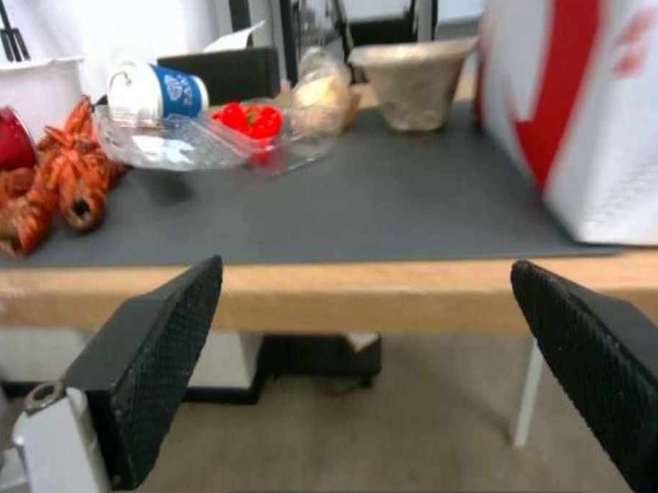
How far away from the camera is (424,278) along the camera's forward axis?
0.184 metres

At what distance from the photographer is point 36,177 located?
29.3 cm

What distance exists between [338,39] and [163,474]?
2.121m

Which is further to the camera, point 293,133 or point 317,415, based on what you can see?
point 317,415

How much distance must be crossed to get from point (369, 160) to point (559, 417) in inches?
40.14

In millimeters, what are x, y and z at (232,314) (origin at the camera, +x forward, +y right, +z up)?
(200, -55, -29)

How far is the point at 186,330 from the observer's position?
0.097 meters

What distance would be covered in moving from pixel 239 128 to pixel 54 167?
6.75 inches

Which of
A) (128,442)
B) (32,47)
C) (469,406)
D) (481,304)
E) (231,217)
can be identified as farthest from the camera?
(469,406)

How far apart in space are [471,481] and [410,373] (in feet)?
1.085

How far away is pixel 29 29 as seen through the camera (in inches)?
33.82

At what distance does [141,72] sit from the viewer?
46.7 centimetres

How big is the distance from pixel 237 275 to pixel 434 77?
0.883 feet

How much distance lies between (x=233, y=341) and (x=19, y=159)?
31.91 inches

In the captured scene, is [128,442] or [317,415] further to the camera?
[317,415]

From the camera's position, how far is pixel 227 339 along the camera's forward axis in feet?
3.569

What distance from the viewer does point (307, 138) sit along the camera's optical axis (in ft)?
1.360

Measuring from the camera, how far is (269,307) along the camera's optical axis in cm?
19.5

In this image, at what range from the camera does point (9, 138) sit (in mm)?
327

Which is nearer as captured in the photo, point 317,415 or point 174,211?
point 174,211

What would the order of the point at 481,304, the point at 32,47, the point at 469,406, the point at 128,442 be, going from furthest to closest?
1. the point at 469,406
2. the point at 32,47
3. the point at 481,304
4. the point at 128,442

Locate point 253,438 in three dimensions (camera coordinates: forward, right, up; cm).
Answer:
(106.2, -22.9, -43.6)

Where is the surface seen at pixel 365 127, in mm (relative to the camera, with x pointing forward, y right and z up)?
(454, 47, 114)
